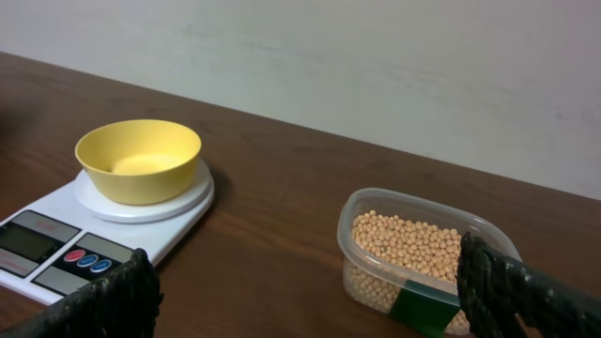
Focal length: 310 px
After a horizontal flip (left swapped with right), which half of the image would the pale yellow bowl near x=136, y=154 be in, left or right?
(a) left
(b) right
(b) right
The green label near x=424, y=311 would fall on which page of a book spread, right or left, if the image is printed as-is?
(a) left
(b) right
(b) right
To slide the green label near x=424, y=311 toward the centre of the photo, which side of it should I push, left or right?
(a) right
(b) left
(a) right
